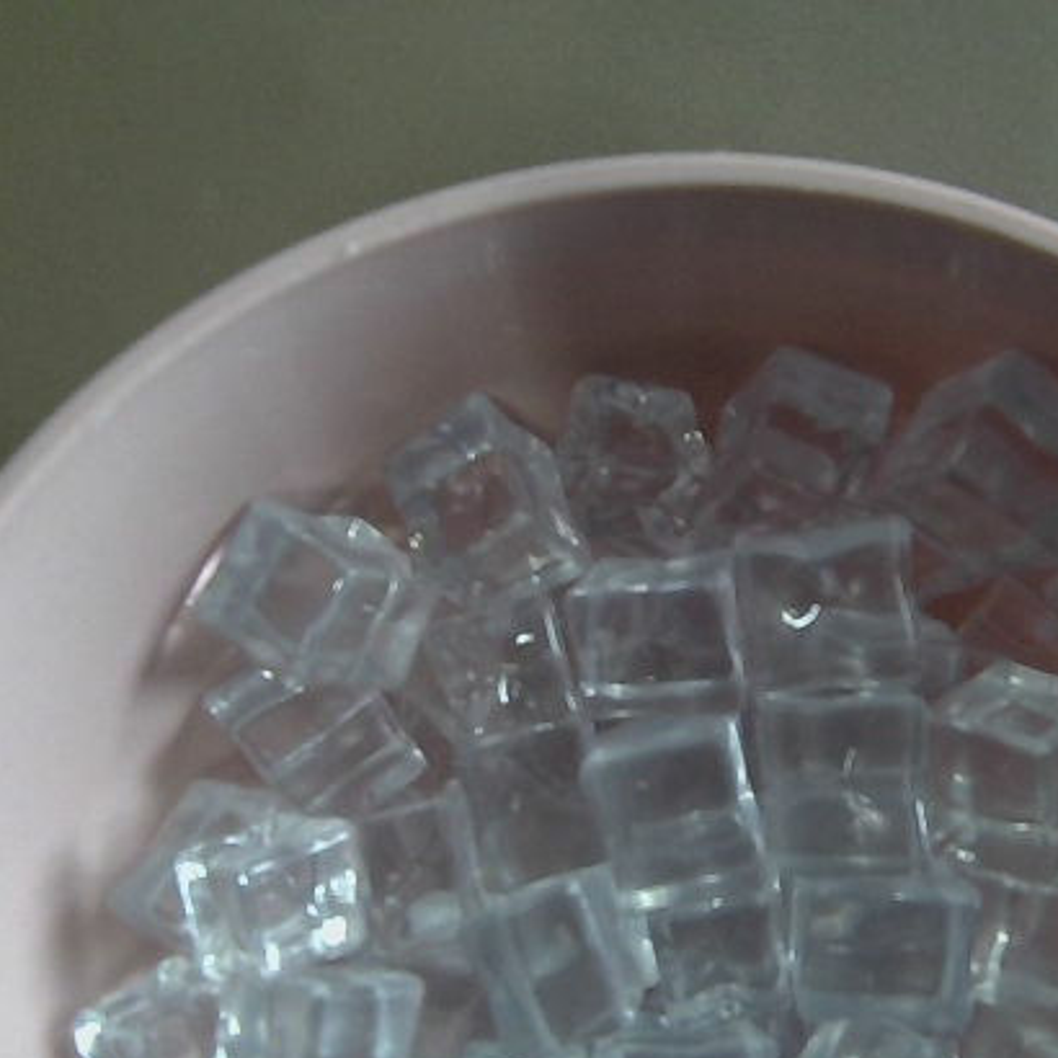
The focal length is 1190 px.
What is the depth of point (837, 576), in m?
0.168
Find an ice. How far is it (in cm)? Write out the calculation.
Pixel: (145, 1043)
Edge pixels: (74, 1040), (213, 1050)
Size in pixels = sqrt((213 - 74)**2 + (1050 - 1040)**2) = 139 px
Actual size ~ 2.0 cm
Distance = focal length * actual size / size in pixels = 1190 * 2.0 / 139 = 17.1 cm
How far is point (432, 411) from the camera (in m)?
0.172
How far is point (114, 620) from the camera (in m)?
0.157
